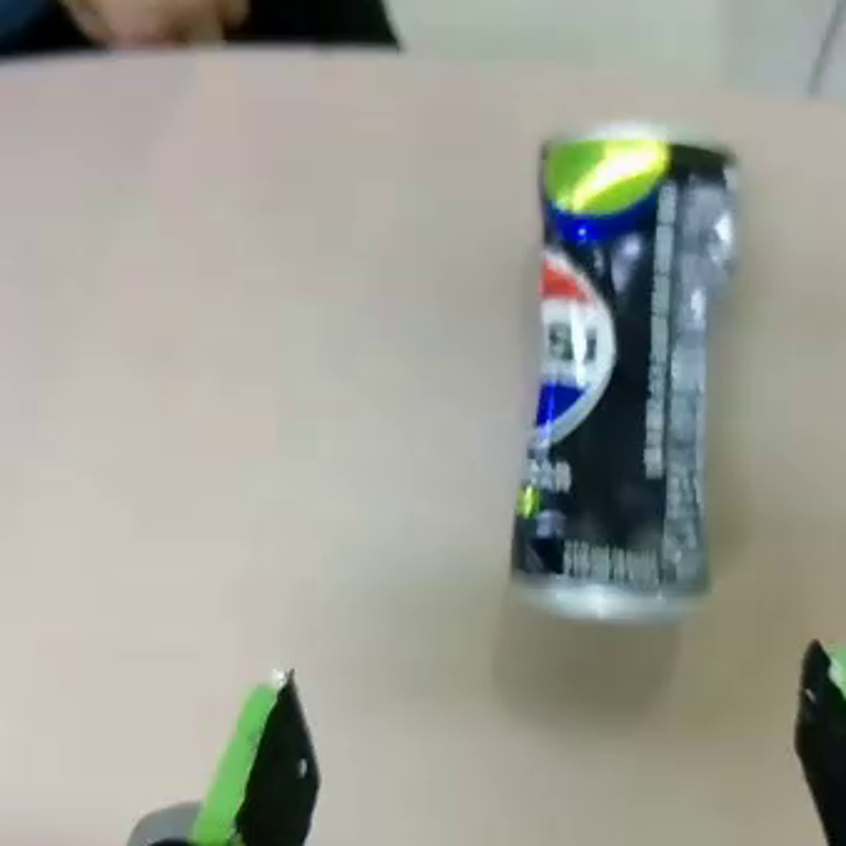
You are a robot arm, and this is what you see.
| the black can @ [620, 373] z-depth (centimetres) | 21.1 |
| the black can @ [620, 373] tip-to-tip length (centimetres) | 11.5 |
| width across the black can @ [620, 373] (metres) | 0.041 |
